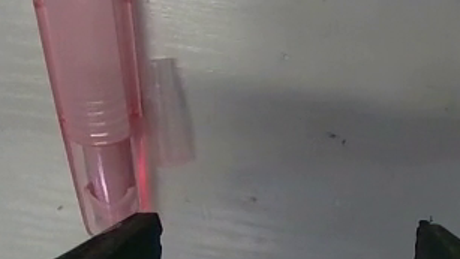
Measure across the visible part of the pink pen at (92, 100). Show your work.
Real size ~ 2.5 cm
Endpoints: (56, 108), (141, 91)
Size in the image = sqrt((141 - 56)**2 + (108 - 91)**2) = 87 px
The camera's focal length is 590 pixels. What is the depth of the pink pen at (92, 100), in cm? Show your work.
Depth = focal length * real size / size in the image = 590 * 2.5 / 87 = 17.0 cm
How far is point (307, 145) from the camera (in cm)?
19.1
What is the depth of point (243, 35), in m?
0.18
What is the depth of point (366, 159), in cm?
19.3
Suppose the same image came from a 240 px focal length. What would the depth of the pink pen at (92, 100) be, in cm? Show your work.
Depth = focal length * real size / size in the image = 240 * 2.5 / 87 = 6.9 cm
